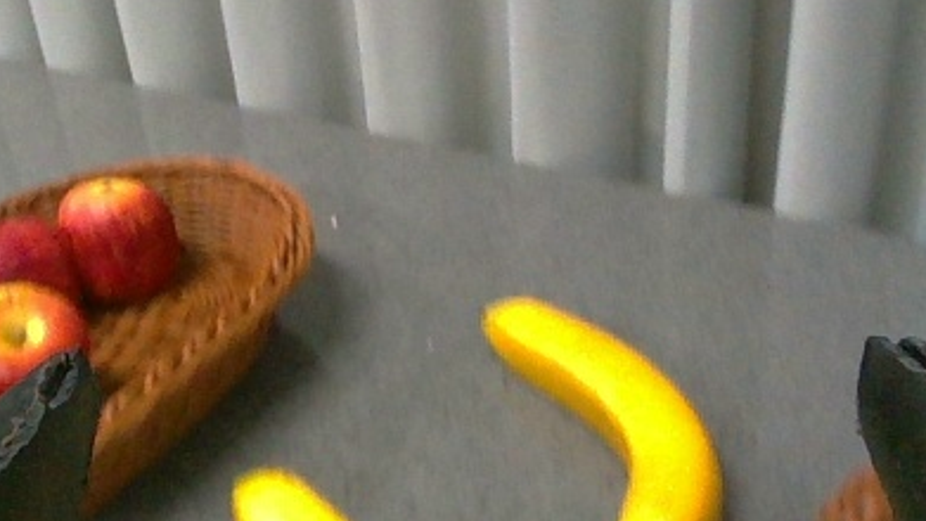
Pulling the red-and-yellow apple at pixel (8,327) to centre it in the picture: is the leading edge its right or left side?
right
Going by the picture, should the red-and-yellow apple be shifted left or right to make it less off-centre?
right
